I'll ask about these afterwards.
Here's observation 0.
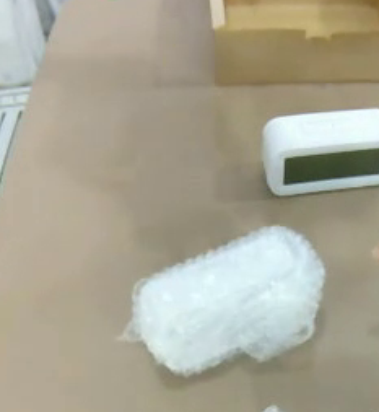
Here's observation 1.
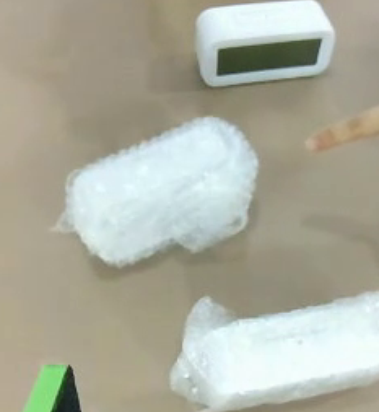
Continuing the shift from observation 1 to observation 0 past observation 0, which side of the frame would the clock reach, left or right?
right
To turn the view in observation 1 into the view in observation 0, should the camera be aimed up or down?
up
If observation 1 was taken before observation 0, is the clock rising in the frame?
no
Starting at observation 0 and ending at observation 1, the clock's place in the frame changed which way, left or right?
left
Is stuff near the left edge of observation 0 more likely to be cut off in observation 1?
yes
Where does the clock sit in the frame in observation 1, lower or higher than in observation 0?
higher
